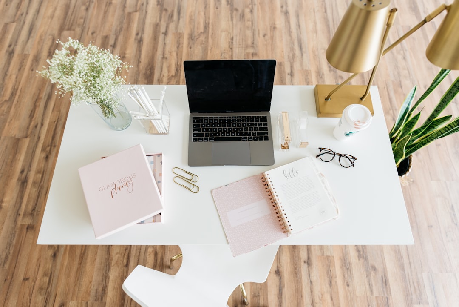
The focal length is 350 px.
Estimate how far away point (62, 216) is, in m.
1.145
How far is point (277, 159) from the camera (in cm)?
122.9
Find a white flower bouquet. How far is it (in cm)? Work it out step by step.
Location: (87, 75)
Endpoints: (52, 56), (119, 90)
Size in pixels = sqrt((119 - 52)**2 + (90 - 56)**2) = 75 px
Real size ~ 22.5 cm
Distance = focal length * real size / size in pixels = 350 * 22.5 / 75 = 105.0 cm
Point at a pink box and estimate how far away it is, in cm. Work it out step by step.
Location: (120, 191)
Endpoints: (99, 238), (140, 144)
Size in pixels = sqrt((140 - 99)**2 + (238 - 144)**2) = 103 px
Real size ~ 32.7 cm
Distance = focal length * real size / size in pixels = 350 * 32.7 / 103 = 111.1 cm
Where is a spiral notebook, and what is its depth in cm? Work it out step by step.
Location: (274, 205)
Endpoints: (222, 223), (329, 187)
Size in pixels = sqrt((329 - 222)**2 + (223 - 187)**2) = 113 px
Real size ~ 37.5 cm
Distance = focal length * real size / size in pixels = 350 * 37.5 / 113 = 116.2 cm
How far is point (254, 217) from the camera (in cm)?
114.9
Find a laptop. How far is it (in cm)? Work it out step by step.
Location: (229, 112)
Endpoints: (229, 59), (230, 164)
Size in pixels = sqrt((230 - 229)**2 + (164 - 59)**2) = 105 px
Real size ~ 36.9 cm
Distance = focal length * real size / size in pixels = 350 * 36.9 / 105 = 123.0 cm
